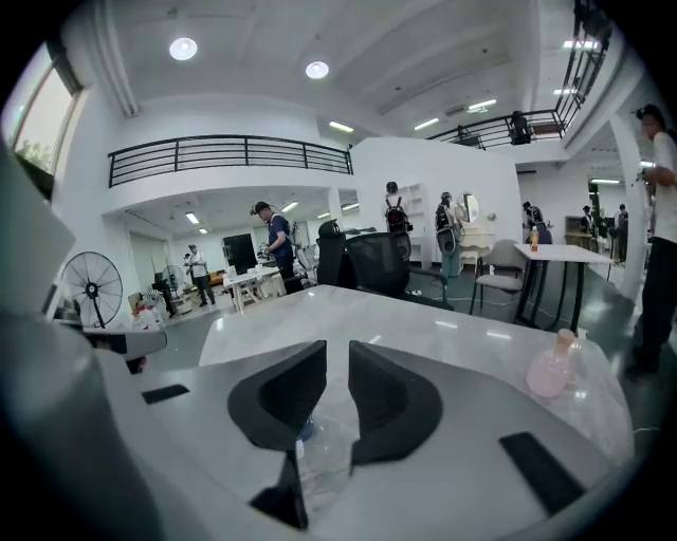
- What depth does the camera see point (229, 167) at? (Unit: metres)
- About 2.373 metres.
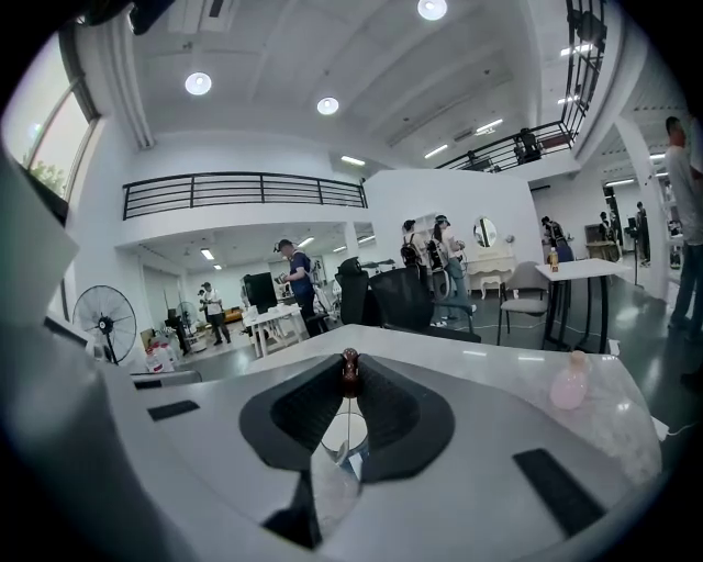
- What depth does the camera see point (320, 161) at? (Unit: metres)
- About 4.033 metres.
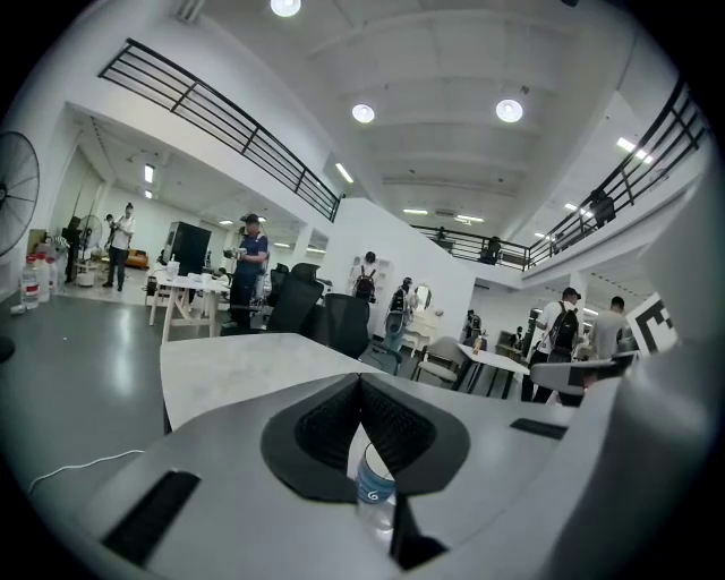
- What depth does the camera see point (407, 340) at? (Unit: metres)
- About 3.260 metres.
